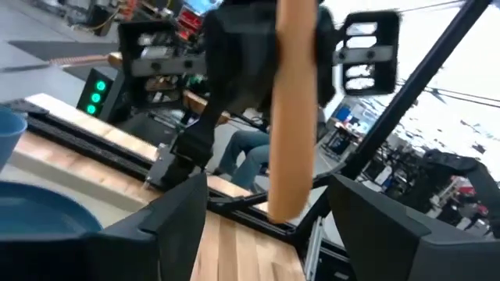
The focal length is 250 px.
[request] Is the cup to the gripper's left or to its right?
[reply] Left.
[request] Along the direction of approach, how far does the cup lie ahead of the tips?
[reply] 25.4 centimetres.
